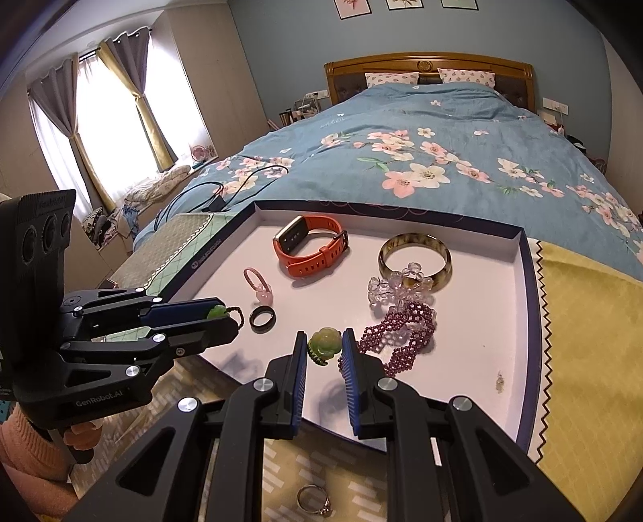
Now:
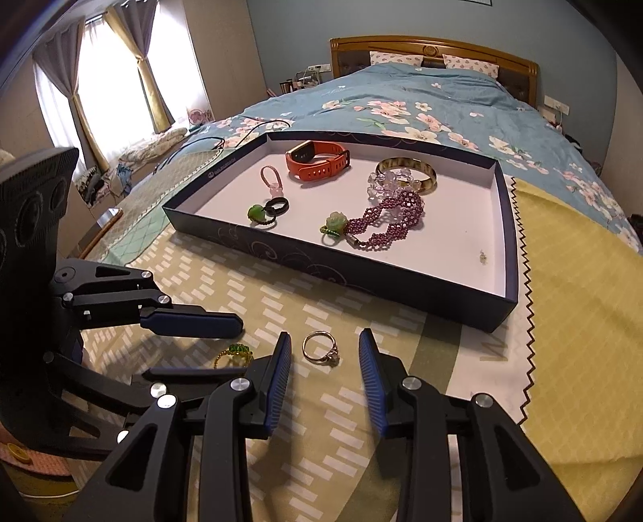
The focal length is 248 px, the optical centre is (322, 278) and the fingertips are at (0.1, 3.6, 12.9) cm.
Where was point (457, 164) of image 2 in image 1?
[474, 236]
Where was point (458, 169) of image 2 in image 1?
[476, 241]
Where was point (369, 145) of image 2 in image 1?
[370, 217]
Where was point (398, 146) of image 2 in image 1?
[405, 218]
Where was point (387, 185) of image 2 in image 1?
[392, 289]
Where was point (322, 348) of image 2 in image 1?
[316, 501]
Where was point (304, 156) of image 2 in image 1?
[295, 238]
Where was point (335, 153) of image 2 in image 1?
[331, 233]
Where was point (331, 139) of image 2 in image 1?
[326, 210]
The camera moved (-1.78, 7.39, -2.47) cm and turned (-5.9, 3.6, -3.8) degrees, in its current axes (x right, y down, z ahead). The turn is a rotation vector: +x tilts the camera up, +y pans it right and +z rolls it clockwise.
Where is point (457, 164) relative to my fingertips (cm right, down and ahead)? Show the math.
Match in image 1: (474, 236)
Lens distortion: too large to triangulate
Depth ≈ 21.5 cm
Right of the camera ≈ 14.3 cm
Down from the camera ≈ -12.1 cm
From the fingertips = (right, down, depth) - fingertips = (14.3, -12.1, 21.5) - (0.1, 3.6, 12.9) = (14.2, -15.7, 8.6) cm
Between the fingers? no
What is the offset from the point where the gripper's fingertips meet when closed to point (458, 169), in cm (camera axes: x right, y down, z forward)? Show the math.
Match in image 1: (476, 241)
Lens distortion: too large to triangulate
Depth ≈ 21.6 cm
Right of the camera ≈ 14.4 cm
Down from the camera ≈ -11.6 cm
From the fingertips = (right, down, depth) - fingertips = (14.4, -11.6, 21.6) - (0.1, 3.6, 12.9) = (14.3, -15.2, 8.7) cm
Between the fingers? no
